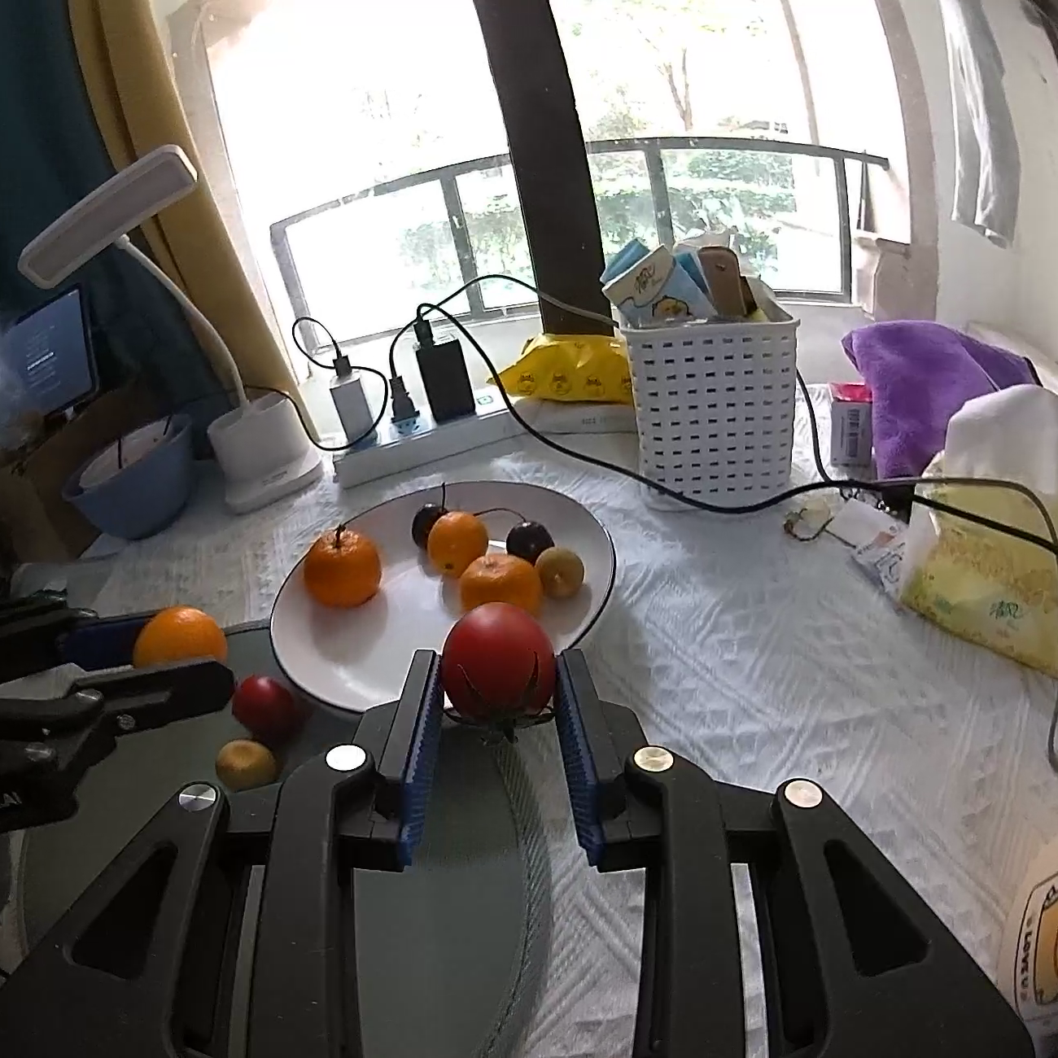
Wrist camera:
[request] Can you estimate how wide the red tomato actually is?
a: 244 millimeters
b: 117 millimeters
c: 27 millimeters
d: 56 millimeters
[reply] c
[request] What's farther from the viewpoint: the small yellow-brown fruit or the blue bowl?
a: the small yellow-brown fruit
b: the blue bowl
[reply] b
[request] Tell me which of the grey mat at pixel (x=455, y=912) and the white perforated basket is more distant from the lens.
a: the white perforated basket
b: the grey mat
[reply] a
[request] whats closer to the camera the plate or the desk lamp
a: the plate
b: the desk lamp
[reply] a
